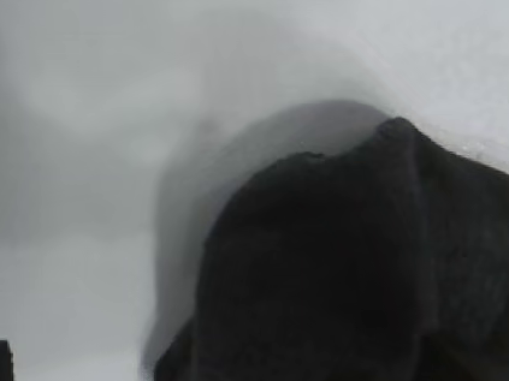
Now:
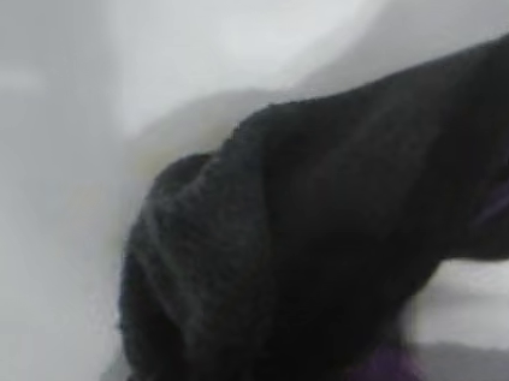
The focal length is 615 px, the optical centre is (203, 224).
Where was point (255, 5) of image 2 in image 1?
out of view
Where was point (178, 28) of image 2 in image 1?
out of view
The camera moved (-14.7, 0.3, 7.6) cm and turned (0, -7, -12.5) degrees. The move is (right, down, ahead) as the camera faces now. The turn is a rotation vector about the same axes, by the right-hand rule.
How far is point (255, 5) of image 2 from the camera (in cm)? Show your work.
Same point in image 1: out of view, so can't triangulate
Estimated depth: about 11.7 cm
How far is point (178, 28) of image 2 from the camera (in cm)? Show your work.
Same point in image 1: out of view, so can't triangulate
Estimated depth: about 11.9 cm
